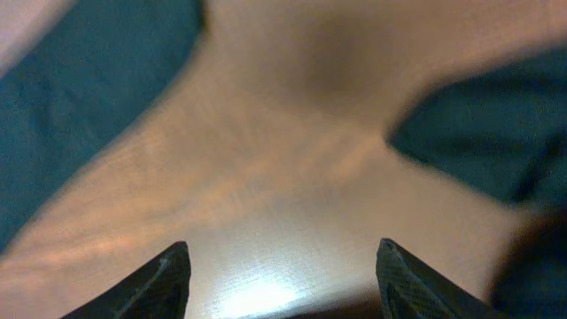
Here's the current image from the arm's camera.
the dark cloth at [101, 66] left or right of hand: left
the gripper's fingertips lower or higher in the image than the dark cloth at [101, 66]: lower
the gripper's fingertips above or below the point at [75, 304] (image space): above
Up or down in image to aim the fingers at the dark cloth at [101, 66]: up
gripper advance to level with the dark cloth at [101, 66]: 20.6 centimeters
